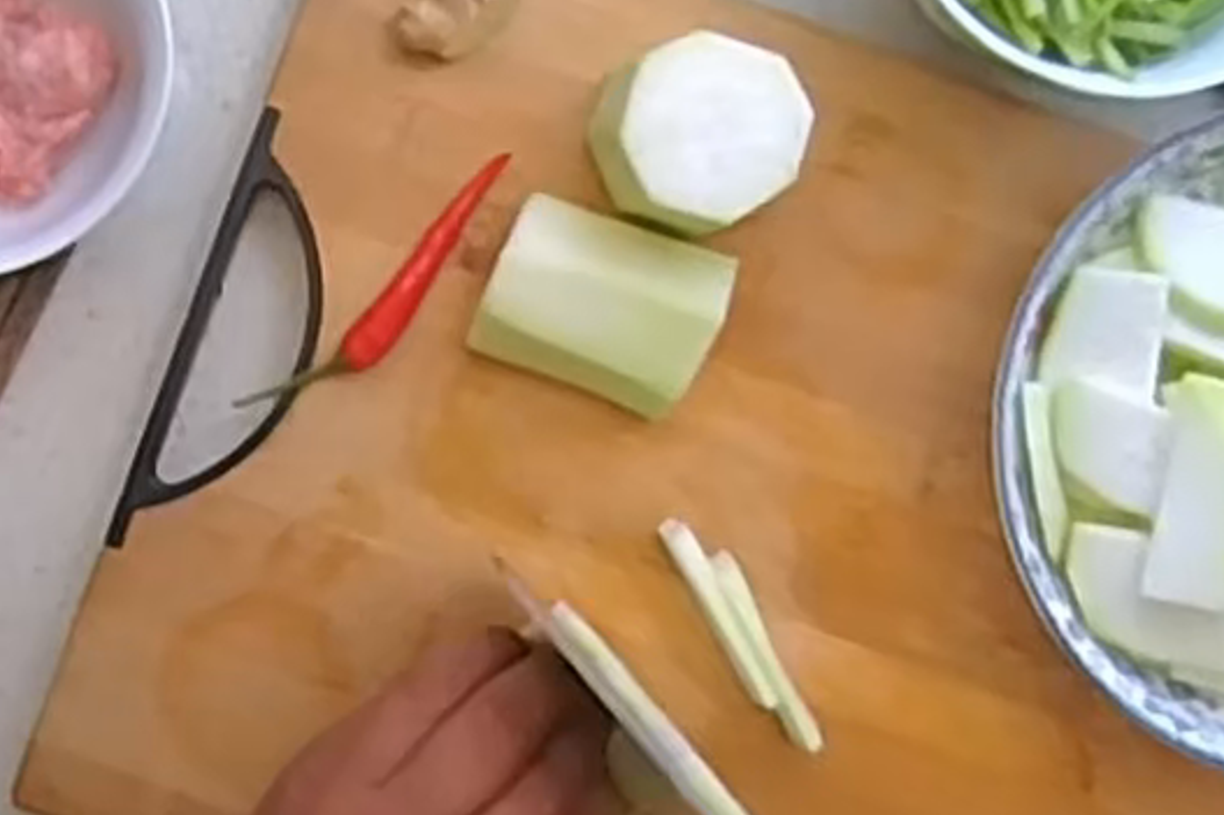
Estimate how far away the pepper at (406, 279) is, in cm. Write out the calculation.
Edges: (239, 410), (509, 154)
Real size ≈ 10.1 cm
Apparent size = √((509 − 239)² + (410 − 154)²) = 372 px
Focal length ≈ 1610 px
Depth = focal length × real size ÷ apparent size = 1610 × 10.1 ÷ 372 = 43.7 cm
